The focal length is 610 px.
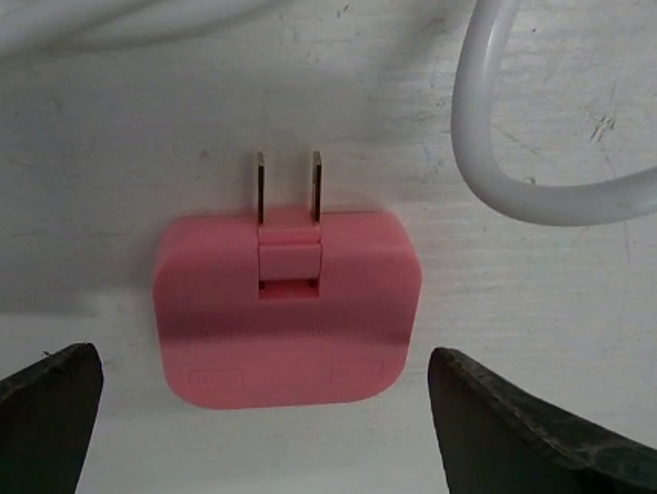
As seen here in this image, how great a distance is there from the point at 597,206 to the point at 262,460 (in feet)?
0.493

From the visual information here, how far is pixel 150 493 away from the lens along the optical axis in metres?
0.211

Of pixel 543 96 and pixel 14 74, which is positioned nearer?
pixel 14 74

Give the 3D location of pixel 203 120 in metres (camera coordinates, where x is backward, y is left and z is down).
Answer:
(-0.133, 0.027, -0.028)

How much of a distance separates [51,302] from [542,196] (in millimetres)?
123

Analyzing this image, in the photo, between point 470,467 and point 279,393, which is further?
point 279,393

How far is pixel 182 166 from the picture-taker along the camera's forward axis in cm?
13.9

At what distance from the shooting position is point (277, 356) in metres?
0.154

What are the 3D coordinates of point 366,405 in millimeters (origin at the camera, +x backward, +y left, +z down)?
(-198, -13, 52)

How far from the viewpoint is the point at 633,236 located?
171 millimetres

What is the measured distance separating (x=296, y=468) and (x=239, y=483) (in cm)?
2.2

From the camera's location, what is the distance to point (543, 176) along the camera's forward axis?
156mm

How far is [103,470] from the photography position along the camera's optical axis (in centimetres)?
19.9

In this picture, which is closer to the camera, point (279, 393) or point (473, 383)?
point (473, 383)

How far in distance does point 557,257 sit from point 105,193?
121mm

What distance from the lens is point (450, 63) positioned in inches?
5.31

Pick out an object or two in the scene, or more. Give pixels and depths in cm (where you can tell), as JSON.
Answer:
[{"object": "pink plug", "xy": [288, 311], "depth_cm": 14.6}, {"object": "white cable", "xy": [573, 205]}]

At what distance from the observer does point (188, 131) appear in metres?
0.134
